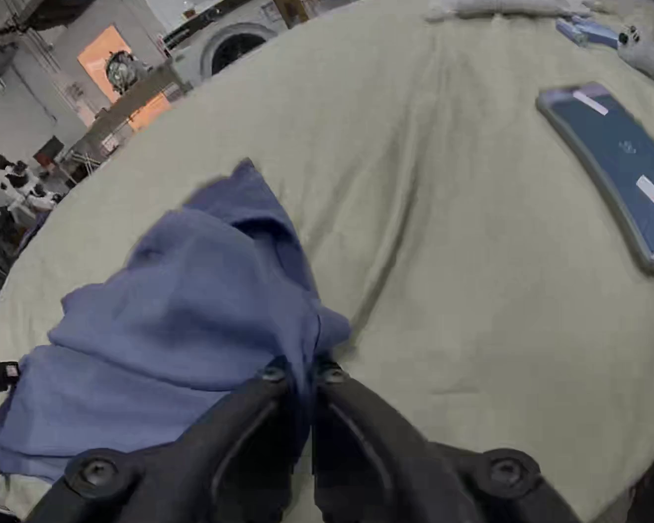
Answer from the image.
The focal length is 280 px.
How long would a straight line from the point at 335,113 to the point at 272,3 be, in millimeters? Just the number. 1351
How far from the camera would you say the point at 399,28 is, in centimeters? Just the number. 33.5
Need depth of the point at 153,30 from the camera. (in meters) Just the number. 3.598
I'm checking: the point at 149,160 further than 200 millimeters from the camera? yes
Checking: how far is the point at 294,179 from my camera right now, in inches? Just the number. 8.4
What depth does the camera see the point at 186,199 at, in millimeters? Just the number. 264
